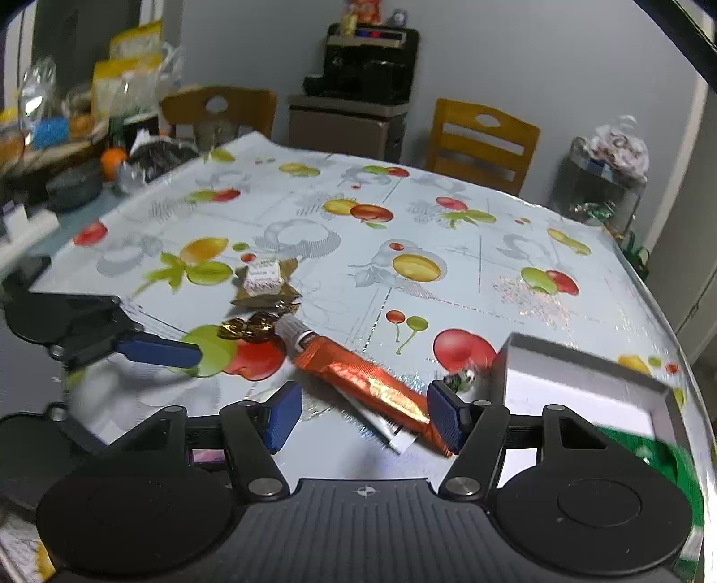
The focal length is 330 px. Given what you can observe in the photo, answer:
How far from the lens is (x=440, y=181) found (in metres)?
0.620

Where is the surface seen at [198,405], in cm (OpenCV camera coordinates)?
(-11.7, 7.0, 20.4)

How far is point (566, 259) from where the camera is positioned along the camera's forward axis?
445 mm

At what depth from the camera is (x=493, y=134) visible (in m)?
1.128

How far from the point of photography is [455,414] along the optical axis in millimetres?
101

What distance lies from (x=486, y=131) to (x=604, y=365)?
3.931ft

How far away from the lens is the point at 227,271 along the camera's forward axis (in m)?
0.325

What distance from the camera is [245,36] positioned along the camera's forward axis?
121.2 centimetres

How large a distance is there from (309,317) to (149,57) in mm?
886

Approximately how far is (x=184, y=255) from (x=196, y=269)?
38mm

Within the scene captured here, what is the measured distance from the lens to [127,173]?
1.417 feet

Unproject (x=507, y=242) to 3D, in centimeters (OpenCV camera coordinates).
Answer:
(20.6, -9.1, 45.2)

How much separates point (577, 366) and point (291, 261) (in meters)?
0.284

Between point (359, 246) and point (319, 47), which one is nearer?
point (359, 246)

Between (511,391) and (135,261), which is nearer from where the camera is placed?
(511,391)

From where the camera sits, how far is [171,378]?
0.711 ft

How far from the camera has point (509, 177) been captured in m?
1.228

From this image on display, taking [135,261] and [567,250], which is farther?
[567,250]

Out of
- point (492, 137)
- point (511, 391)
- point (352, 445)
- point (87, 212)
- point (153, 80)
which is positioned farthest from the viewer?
point (492, 137)

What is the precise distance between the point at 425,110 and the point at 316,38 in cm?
63.7

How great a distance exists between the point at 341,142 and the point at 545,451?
1230mm

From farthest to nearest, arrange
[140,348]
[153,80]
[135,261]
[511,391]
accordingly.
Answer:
[153,80] > [135,261] > [511,391] > [140,348]

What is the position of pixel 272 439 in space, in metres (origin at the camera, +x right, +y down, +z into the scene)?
(-0.030, 0.043, 0.097)
